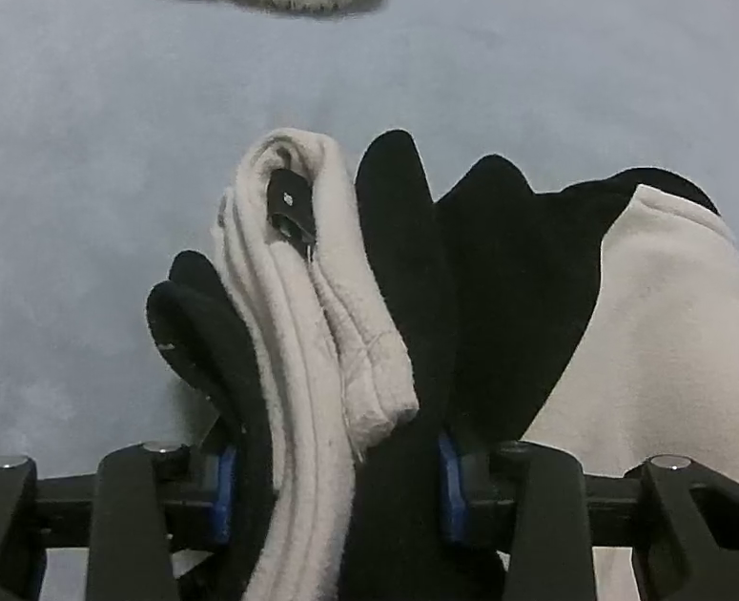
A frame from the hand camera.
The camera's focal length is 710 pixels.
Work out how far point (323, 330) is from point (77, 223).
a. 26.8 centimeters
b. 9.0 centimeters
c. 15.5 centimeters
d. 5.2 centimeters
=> c
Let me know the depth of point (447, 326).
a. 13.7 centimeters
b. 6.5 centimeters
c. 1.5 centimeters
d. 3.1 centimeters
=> a
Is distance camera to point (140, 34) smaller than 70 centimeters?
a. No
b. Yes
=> b
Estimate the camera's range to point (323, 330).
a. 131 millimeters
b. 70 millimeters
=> a
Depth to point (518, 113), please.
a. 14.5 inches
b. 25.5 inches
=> a
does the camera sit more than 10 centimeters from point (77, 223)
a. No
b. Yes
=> b
